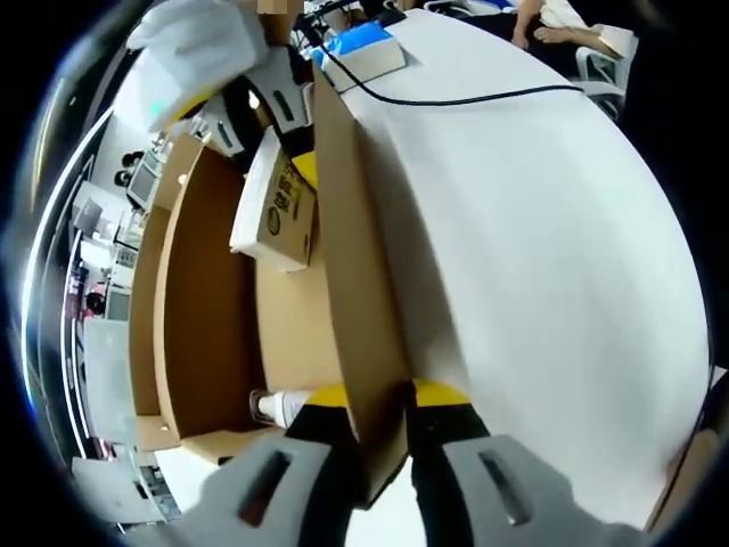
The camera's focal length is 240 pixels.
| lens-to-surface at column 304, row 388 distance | 16.8 cm |
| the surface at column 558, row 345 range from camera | 11.3 cm |
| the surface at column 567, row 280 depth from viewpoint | 11.9 cm |
